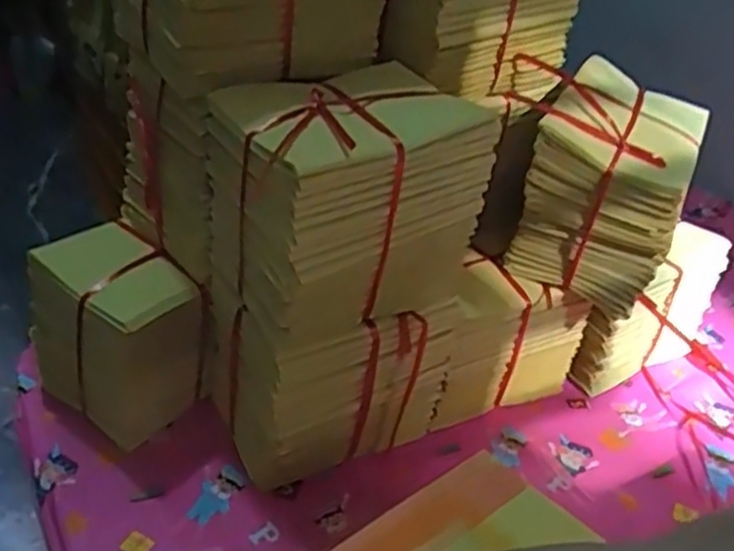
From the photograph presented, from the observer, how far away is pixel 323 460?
0.605 meters

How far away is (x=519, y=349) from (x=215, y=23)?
0.376 metres

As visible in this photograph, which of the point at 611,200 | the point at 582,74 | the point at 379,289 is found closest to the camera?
the point at 379,289

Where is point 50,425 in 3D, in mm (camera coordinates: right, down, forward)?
(-276, 131, 654)

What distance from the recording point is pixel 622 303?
63.5 centimetres

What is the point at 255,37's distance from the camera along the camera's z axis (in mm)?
507

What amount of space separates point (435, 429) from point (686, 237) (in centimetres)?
31.2

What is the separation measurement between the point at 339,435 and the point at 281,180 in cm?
23.8

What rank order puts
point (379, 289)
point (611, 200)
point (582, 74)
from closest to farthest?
point (379, 289)
point (611, 200)
point (582, 74)

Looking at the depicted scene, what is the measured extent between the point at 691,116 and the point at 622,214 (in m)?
0.134

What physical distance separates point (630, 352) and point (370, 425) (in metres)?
0.285

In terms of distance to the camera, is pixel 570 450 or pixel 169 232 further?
pixel 570 450

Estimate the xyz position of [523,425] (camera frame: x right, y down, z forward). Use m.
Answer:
(0.147, 0.141, 0.705)

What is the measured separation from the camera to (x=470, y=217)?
0.538 meters

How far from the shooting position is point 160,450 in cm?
63.1

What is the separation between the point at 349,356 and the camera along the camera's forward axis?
55.1 centimetres

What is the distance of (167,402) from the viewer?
0.649 m

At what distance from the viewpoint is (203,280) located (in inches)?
23.62

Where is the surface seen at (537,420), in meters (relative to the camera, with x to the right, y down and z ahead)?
(0.161, 0.138, 0.713)

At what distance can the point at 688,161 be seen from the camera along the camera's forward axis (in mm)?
588

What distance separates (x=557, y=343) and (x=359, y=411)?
214 millimetres

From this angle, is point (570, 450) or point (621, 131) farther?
point (570, 450)
